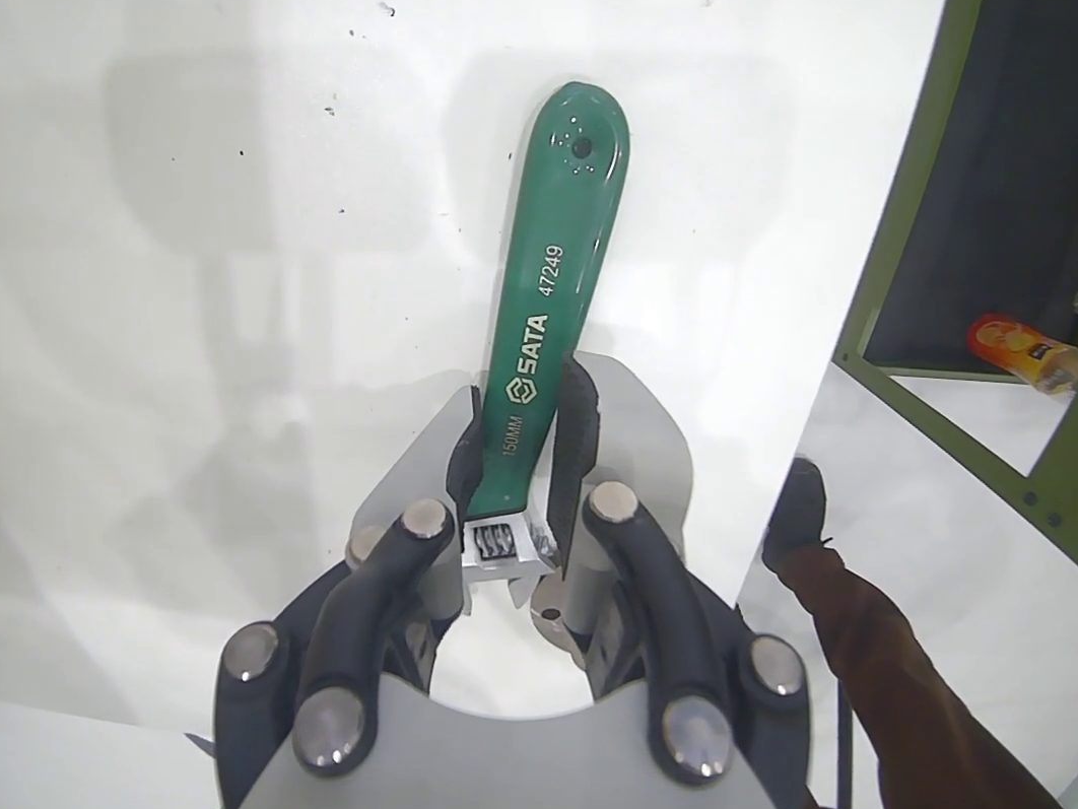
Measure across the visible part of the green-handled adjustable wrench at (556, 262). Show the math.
Physical size ≈ 11.8 cm
Endpoints: (498, 577), (590, 84)
Size in pixels = √((590 − 498)² + (577 − 84)²) = 502 px
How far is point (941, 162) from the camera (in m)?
0.52
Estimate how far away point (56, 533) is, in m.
0.17
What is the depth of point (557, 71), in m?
0.10
